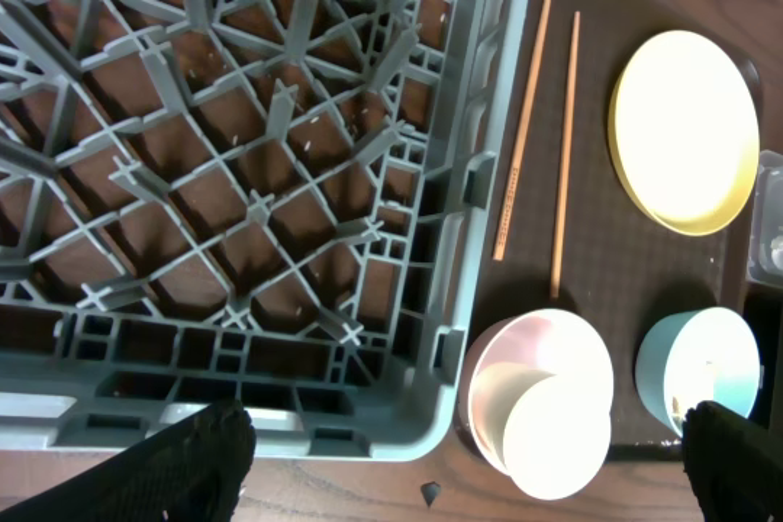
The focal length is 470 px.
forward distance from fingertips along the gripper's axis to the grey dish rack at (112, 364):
5 in
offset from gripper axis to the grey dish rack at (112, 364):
7 in to the left, then 4 in down
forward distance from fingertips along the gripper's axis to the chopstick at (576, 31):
14 in
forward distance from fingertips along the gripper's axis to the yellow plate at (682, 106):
15 in
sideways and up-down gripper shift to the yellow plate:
8 in to the right, then 0 in up
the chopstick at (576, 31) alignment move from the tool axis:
4 in to the right, then 3 in up
